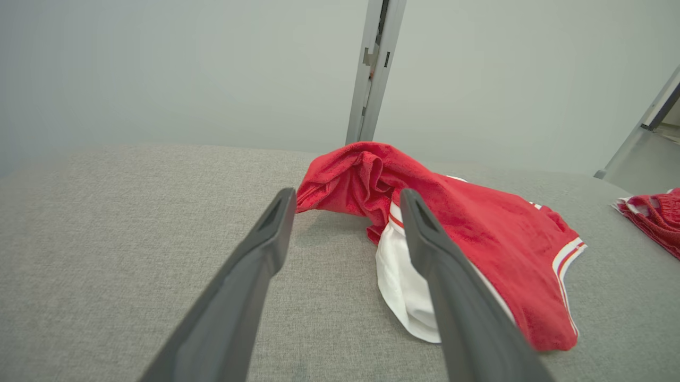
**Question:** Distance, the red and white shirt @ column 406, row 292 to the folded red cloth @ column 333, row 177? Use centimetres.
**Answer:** 10.5

